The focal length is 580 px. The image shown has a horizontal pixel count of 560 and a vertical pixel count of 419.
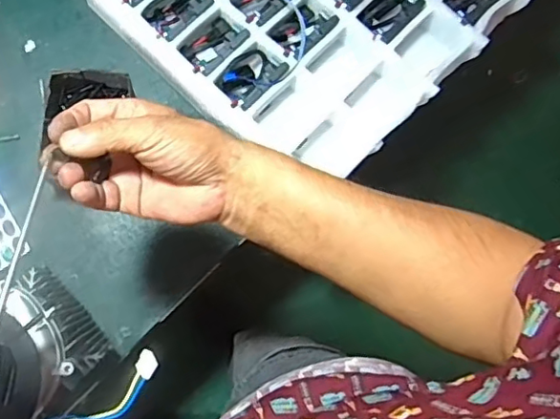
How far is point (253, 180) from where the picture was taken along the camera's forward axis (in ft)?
1.34

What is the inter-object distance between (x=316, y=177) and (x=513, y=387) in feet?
0.57

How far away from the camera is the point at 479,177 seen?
1.78 m

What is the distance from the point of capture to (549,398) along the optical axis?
11.53 inches

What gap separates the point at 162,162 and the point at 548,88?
1562 mm

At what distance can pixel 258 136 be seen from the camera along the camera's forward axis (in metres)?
0.73

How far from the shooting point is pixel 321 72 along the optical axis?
2.515ft

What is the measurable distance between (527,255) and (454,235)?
4.8cm

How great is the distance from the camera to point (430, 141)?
175.2cm

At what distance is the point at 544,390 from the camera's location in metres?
0.30

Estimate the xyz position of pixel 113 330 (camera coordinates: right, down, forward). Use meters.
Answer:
(-0.213, 0.146, 0.734)

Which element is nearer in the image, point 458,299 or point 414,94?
point 458,299

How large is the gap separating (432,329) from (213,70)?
16.87 inches

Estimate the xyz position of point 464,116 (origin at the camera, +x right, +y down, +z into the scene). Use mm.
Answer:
(517, -282, 1717)

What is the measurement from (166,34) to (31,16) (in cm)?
21.1

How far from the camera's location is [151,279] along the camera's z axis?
0.75 metres

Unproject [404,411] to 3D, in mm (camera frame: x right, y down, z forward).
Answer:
(60, 98, 323)

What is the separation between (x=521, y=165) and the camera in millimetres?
1745

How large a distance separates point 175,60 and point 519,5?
1.576 ft
